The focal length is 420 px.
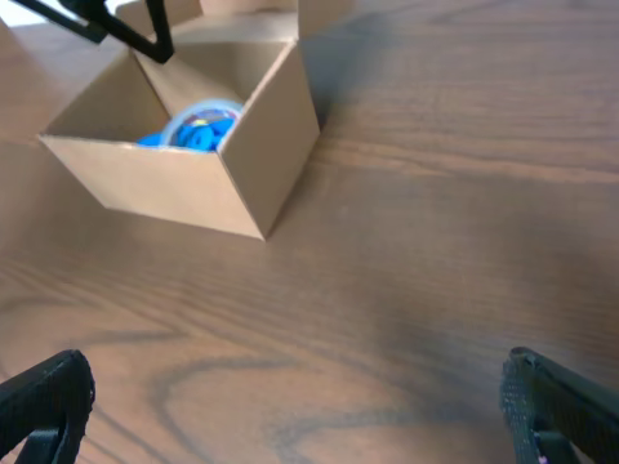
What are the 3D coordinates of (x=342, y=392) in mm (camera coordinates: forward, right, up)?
(260, 20, -99)

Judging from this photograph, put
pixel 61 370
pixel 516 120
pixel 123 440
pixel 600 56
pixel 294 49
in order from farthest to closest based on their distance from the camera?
1. pixel 600 56
2. pixel 516 120
3. pixel 294 49
4. pixel 123 440
5. pixel 61 370

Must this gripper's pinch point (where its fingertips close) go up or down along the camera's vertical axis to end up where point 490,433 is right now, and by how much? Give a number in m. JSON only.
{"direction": "down", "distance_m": 0.075}

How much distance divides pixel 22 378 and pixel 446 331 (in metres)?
0.242

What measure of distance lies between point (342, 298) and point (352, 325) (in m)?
0.022

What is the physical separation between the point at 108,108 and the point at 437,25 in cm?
37.1

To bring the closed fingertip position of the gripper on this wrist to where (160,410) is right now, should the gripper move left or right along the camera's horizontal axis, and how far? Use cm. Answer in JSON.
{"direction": "left", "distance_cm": 9.7}

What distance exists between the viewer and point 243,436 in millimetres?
257

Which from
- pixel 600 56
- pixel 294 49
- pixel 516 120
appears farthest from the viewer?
pixel 600 56

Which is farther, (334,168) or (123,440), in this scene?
(334,168)

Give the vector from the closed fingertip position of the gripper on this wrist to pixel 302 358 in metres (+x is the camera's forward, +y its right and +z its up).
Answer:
(0.183, -0.001, -0.050)

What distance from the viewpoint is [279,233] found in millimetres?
348

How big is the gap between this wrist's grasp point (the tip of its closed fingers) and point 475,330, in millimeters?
203

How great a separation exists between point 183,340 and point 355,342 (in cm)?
12.7

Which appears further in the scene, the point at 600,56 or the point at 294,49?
the point at 600,56

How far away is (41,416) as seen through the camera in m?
0.074

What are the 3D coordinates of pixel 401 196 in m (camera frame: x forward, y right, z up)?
(0.342, 0.074, 0.029)

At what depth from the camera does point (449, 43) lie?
0.455 m

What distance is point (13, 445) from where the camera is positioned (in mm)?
67

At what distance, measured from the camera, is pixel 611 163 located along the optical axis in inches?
12.47

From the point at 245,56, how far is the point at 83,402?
33.8 cm

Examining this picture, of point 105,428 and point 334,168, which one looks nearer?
point 105,428

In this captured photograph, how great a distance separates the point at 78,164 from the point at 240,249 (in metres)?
0.160

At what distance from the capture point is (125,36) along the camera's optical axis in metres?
0.253

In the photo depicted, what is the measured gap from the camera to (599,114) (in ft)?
1.142

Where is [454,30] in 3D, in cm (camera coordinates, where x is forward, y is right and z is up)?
(46.8, 16.1, 22.4)

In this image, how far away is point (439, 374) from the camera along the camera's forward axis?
0.254 meters
